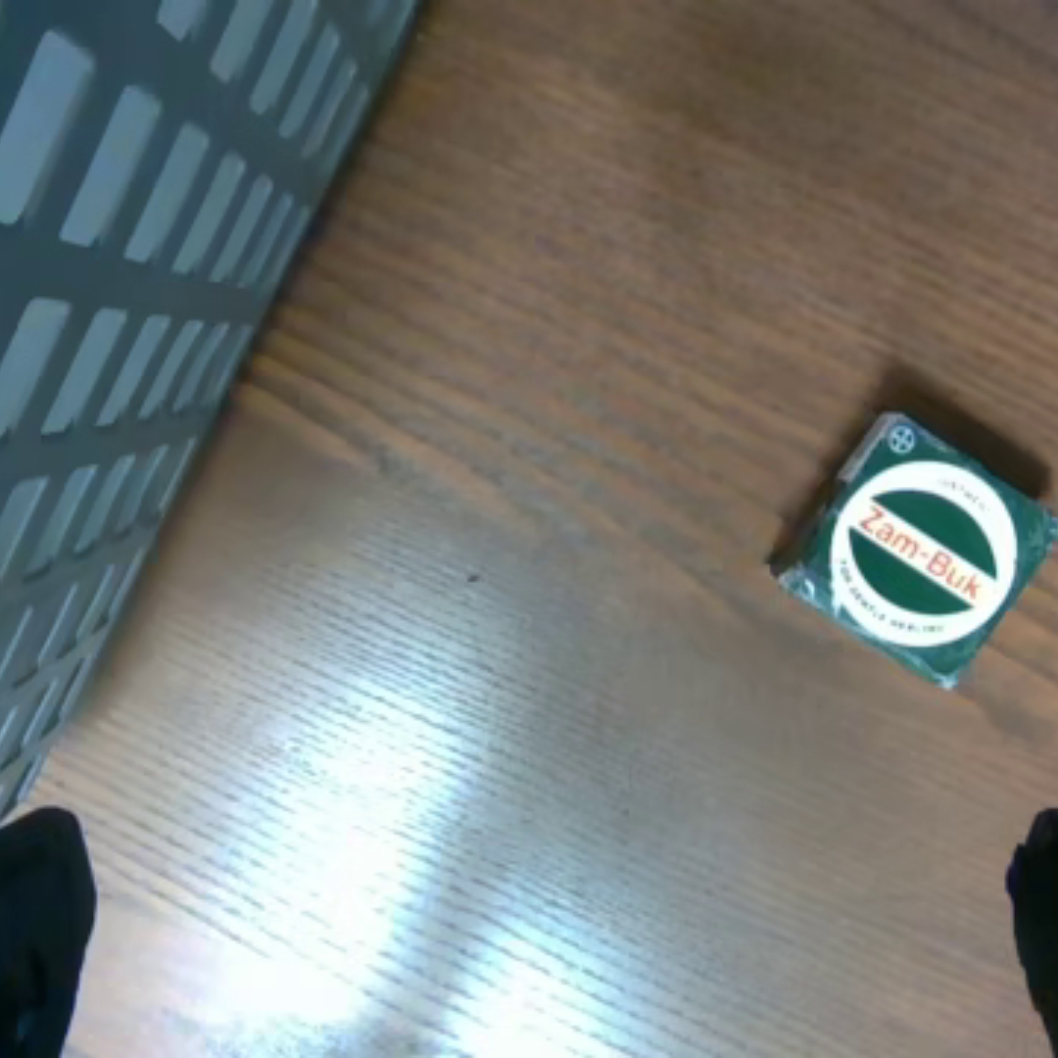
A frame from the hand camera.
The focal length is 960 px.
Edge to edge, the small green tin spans 2.5 inches.
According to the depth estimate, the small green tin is 11.3 inches from the camera.
